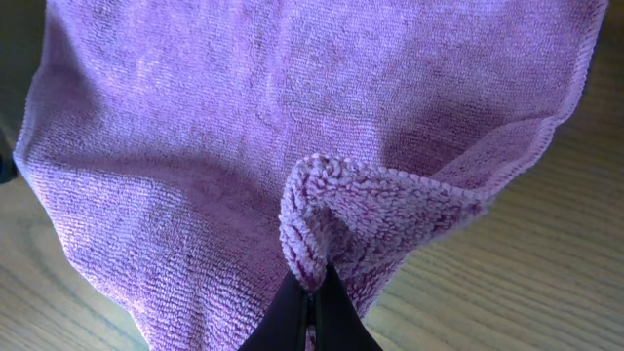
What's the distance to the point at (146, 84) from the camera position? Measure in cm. 18.3 centimeters
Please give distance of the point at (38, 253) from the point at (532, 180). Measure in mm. 314 millimeters
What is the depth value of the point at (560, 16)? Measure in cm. 14.1 centimeters
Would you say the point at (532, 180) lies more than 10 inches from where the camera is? no
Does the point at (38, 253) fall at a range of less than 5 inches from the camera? no
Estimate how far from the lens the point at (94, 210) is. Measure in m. 0.170 meters
